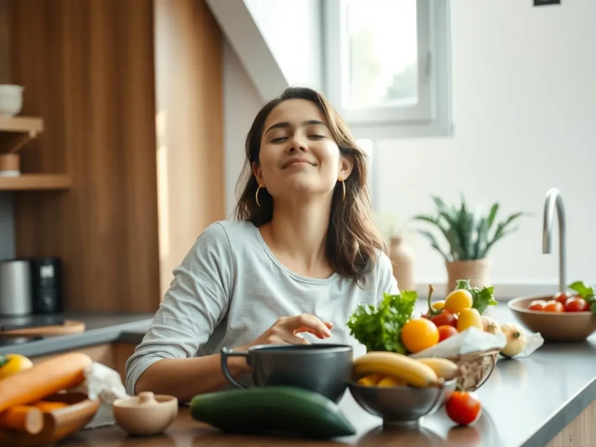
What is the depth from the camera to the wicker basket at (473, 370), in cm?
137.9
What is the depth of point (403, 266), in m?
3.227
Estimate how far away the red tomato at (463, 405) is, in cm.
125.3
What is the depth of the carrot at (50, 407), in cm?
119.1
